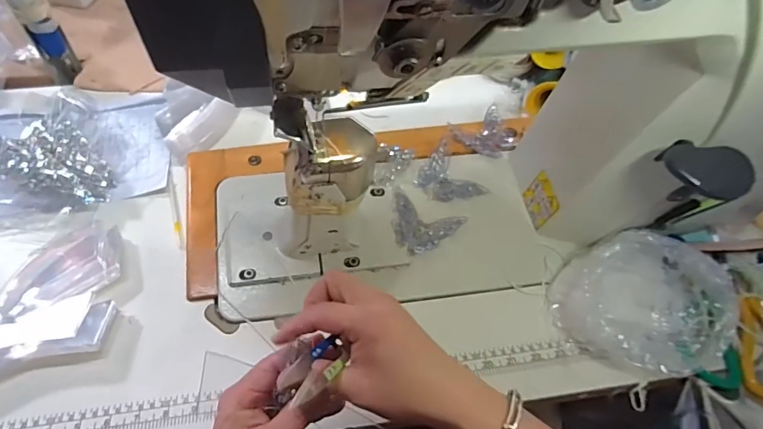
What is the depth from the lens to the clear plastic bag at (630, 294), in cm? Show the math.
Edge pixels: (546, 300), (738, 300)
Actual span across the view ≈ 18.7 cm
Span in pixels = 738 − 546 = 192 px
Focal length ≈ 450 px
Depth = focal length × actual span ÷ span in pixels = 450 × 18.7 ÷ 192 = 43.8 cm
